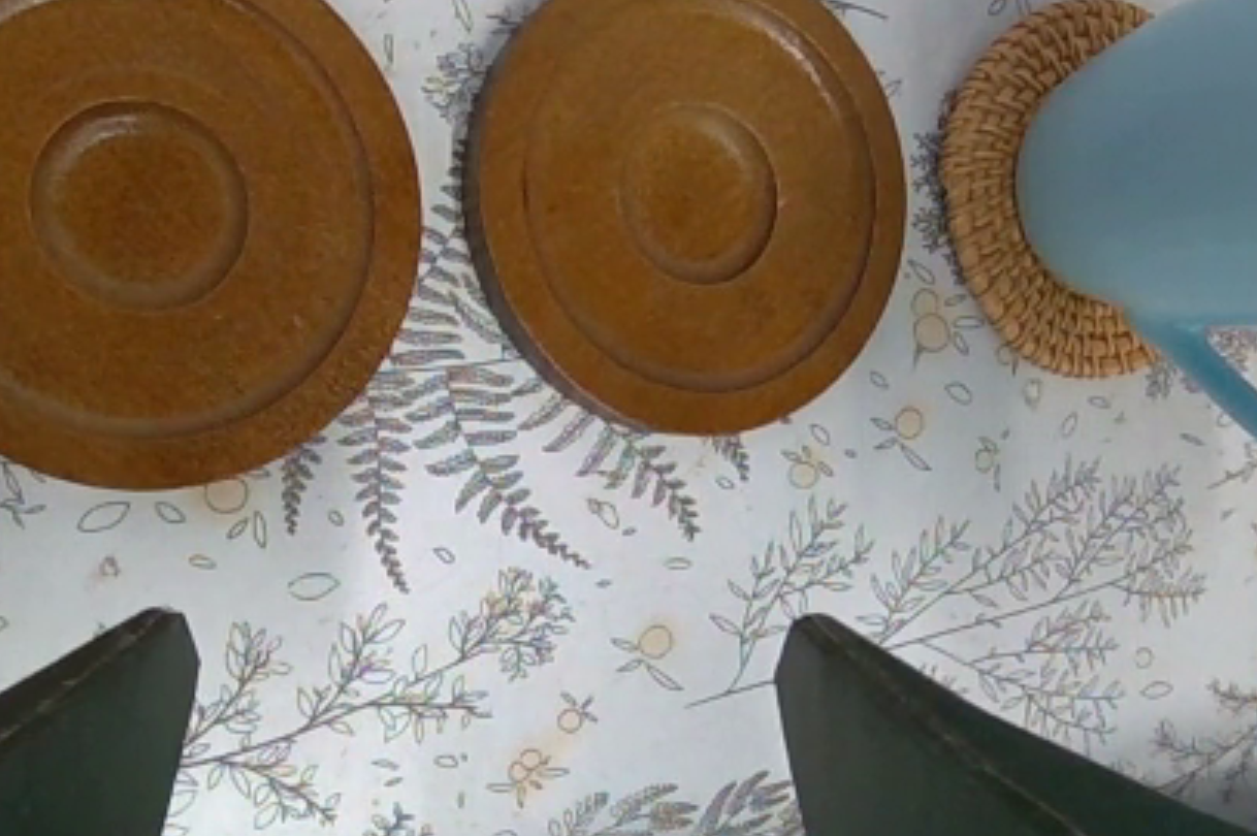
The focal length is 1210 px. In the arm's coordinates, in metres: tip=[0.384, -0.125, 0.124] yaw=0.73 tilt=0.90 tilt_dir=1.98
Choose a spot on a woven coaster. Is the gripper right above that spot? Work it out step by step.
Woven coaster: at (982, 190)
Spot straight below the gripper: (293, 552)
Error right in the image ~ 0.173 m
Error up in the image ~ 0.087 m
Image right, in the arm's axes = (cos(yaw), sin(yaw)) = (cos(0.73), sin(0.73)) = (0.745, 0.667)
Image up, in the arm's axes = (-sin(yaw), cos(yaw)) = (-0.667, 0.745)
Move = error right * image right + error up * image up = 0.173 * (0.745, 0.667) + 0.087 * (-0.667, 0.745) = (0.071, 0.180) m
Goal = tip + move = (0.384, -0.125) + (0.071, 0.180) = (0.455, 0.055) m
Distance to move = sqrt(0.071**2 + 0.180**2) = 0.193 m
Lined up (within 0.02 m)? 0.193 >= 0.02, so no
